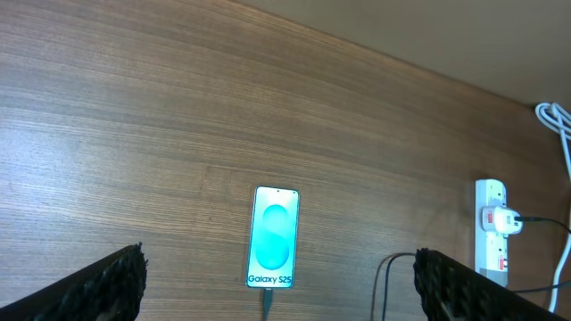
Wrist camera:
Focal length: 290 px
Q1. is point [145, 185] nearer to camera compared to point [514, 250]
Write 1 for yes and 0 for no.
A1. 1

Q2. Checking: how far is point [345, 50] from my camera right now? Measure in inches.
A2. Along the camera's viewing axis, point [345, 50] is 21.4 inches out.

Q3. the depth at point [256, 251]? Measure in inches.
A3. Point [256, 251] is at a depth of 16.5 inches.

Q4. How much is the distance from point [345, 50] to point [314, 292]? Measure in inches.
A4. The estimated distance from point [314, 292] to point [345, 50] is 16.9 inches.

